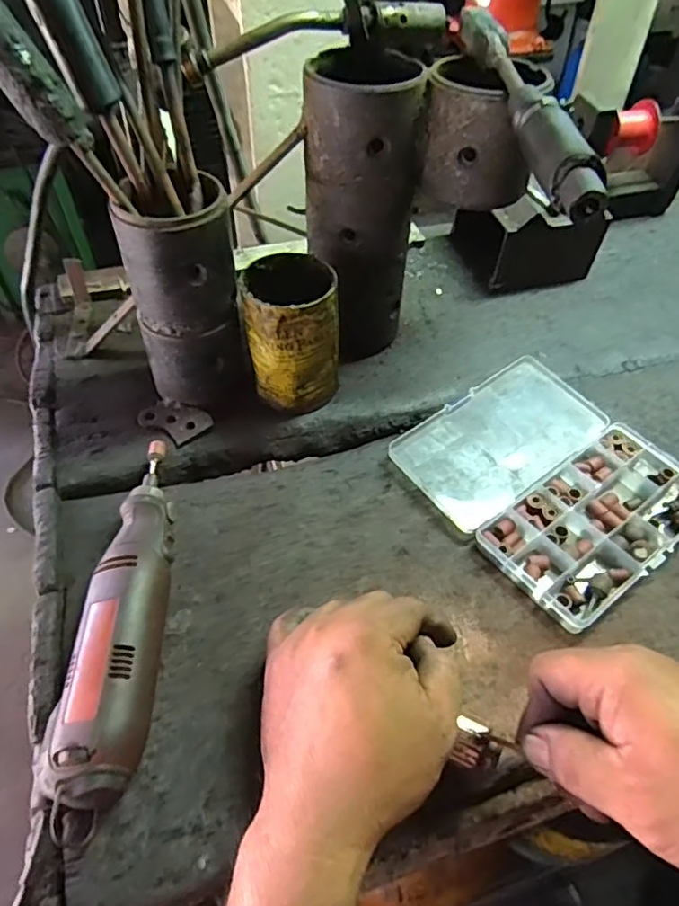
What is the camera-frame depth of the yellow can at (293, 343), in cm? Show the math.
Opposite edges: (286, 253), (292, 414)
True size parallel to the image plane ≈ 13.8 cm
Size in the image = √((292 − 286)² + (414 − 253)²) = 161 px
Focal length ≈ 590 px
Distance = focal length × true size ÷ size in the image = 590 × 13.8 ÷ 161 = 50.6 cm
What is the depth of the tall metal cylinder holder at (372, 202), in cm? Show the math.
Opposite edges: (365, 46), (365, 357)
True size parallel to the image plane ≈ 26.8 cm
Size in the image = 357 − 46 = 311 px
Distance = focal length × true size ÷ size in the image = 590 × 26.8 ÷ 311 = 50.8 cm
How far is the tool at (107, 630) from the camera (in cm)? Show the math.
Opposite edges: (162, 443), (57, 803)
True size parallel to the image plane ≈ 24.5 cm
Size in the image = √((162 − 57)² + (803 − 443)²) = 375 px
Distance = focal length × true size ÷ size in the image = 590 × 24.5 ÷ 375 = 38.5 cm
